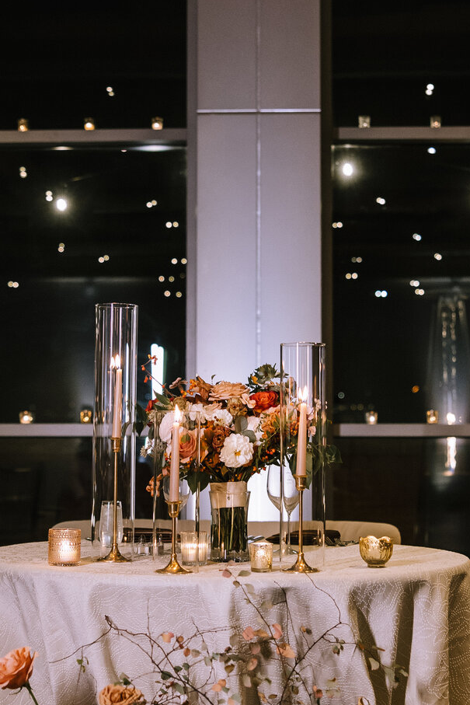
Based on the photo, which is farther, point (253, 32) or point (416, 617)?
point (253, 32)

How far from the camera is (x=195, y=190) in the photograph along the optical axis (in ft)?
15.3

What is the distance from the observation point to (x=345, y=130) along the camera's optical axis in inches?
186

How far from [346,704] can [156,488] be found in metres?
0.68

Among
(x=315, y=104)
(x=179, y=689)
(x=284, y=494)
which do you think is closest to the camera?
(x=179, y=689)

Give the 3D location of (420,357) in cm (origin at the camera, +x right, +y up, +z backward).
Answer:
(93, -3, -480)

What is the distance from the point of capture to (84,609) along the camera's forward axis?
75.9 inches

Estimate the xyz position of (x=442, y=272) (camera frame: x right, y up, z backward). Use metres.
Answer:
(1.05, 0.40, -4.83)

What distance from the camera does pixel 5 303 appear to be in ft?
15.9

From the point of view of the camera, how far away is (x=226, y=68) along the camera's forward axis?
4.40 metres

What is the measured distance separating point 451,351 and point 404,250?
22.1 inches

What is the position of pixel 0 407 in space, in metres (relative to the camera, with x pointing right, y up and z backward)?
(-1.19, -0.28, -4.80)

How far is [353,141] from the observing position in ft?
15.6

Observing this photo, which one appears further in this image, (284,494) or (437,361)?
(437,361)

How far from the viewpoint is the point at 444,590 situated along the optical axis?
2.02 meters

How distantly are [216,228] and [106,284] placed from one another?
78cm

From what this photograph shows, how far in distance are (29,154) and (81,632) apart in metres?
3.43

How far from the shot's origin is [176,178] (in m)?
4.84

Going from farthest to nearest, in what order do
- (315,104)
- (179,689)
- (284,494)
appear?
(315,104) → (284,494) → (179,689)

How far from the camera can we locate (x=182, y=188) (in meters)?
4.82

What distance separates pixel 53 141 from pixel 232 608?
3.43 meters

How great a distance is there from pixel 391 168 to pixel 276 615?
335 centimetres

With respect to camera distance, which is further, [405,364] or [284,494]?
[405,364]
